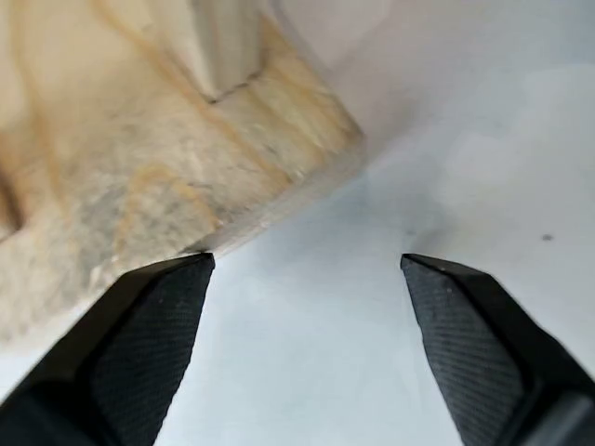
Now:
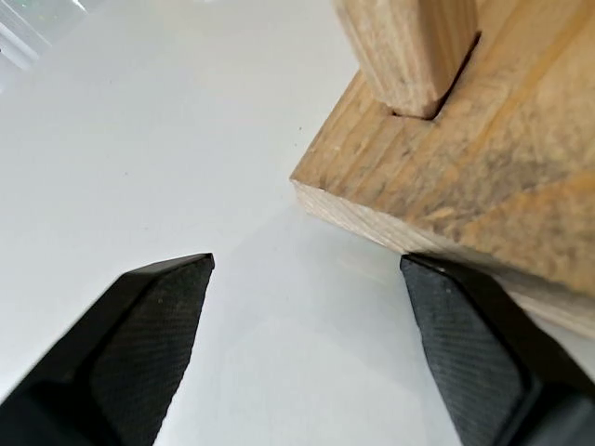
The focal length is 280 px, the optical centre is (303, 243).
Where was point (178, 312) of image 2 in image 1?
on the gripper
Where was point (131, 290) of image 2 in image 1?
on the gripper
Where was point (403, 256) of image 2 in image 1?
on the gripper
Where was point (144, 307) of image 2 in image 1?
on the gripper
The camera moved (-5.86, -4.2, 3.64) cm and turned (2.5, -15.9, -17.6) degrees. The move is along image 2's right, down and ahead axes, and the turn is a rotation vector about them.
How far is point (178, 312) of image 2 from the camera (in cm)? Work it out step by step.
Same point in image 1: it moves with the camera, so can't triangulate
Depth by eye ≈ 7.8 cm
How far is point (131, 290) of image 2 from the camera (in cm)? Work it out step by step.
Same point in image 1: it moves with the camera, so can't triangulate
Depth by eye ≈ 6.4 cm
